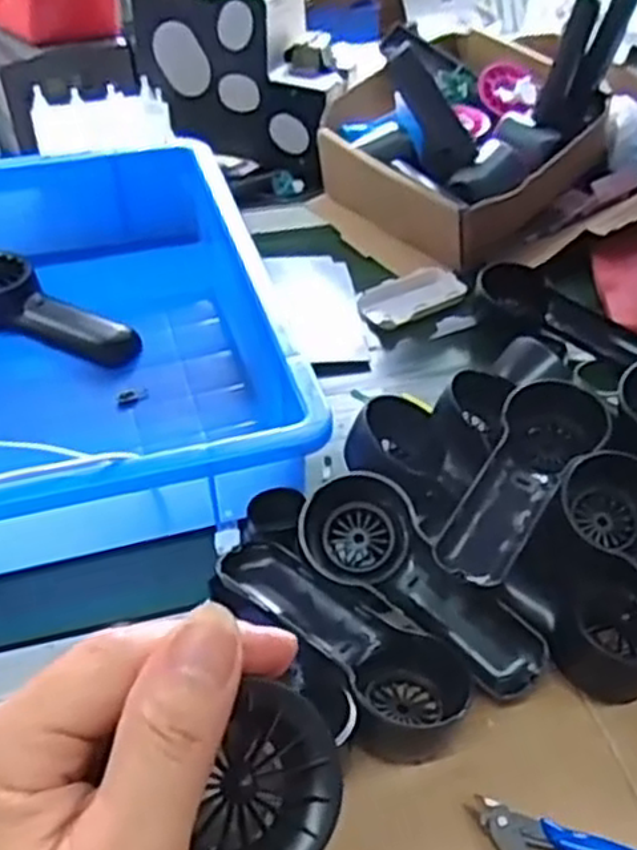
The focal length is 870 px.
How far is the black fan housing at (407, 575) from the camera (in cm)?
46.9
